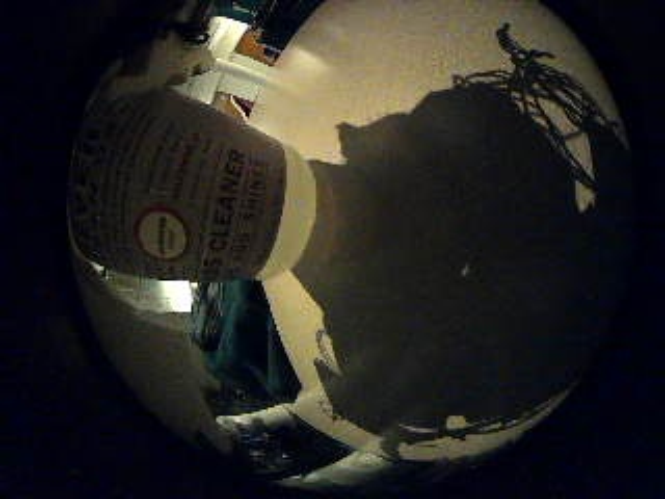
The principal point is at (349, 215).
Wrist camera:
depth at the spot at <321, 235> = 8.8 cm
which farther the spot at <250, 314> or the spot at <350, 173> = The spot at <250, 314>
closer one (the spot at <416, 100>, the spot at <291, 325>) = The spot at <416, 100>
